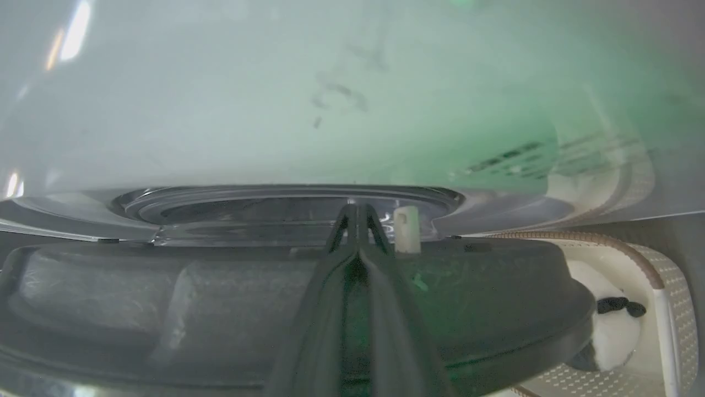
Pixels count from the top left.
Operator: Report the depth value at the spot at pixel (607, 345). Measure in centimeters.
Robot: around 33.3 cm
Operator: Please tell me the depth of the spot at pixel (628, 337) as seen from the camera. Measure in centimeters.
Robot: around 33.7 cm
Operator: Estimate how far the spot at pixel (607, 345) lies from the spot at pixel (628, 337) in the physical scene. Measure in centimeters.
Robot: around 3.6 cm
